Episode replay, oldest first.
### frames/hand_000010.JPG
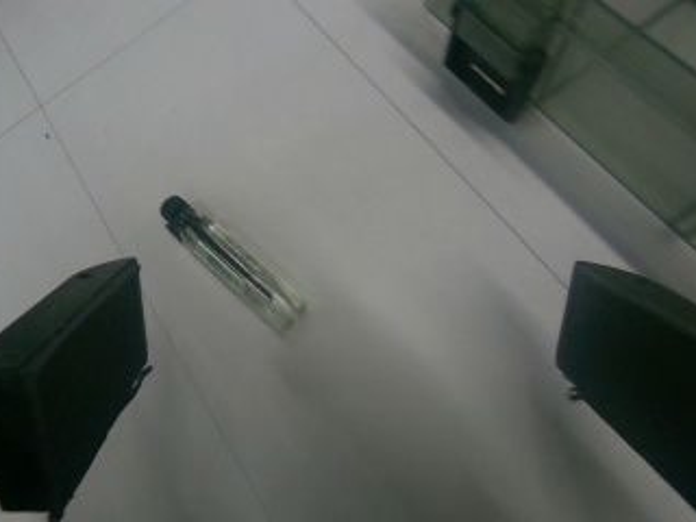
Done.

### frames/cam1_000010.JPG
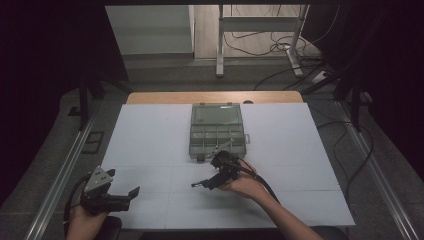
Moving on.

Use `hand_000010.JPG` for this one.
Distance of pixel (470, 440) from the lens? Looks like 11.5 cm.
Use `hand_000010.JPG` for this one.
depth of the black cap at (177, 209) I'd estimate 13.2 cm.
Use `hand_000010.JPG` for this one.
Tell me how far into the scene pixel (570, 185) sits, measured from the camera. Depth: 12.9 cm.
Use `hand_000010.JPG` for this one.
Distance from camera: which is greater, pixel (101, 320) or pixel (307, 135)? Pixel (307, 135) is further.
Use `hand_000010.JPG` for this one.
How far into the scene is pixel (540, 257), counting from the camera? Close to 12.5 cm.
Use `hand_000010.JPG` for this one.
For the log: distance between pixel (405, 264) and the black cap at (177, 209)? Just about 6.6 cm.
